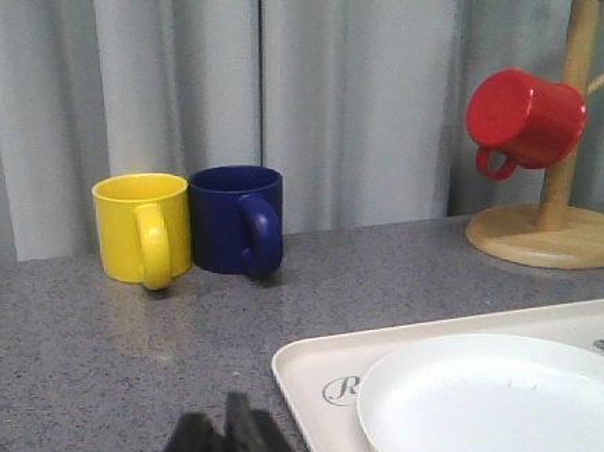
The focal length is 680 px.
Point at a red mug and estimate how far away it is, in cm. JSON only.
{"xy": [524, 117], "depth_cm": 55.0}
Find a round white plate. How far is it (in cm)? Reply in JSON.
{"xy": [528, 440], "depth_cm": 39.7}
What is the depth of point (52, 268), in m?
0.673
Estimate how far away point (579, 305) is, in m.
0.523
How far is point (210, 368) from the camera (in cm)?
49.1
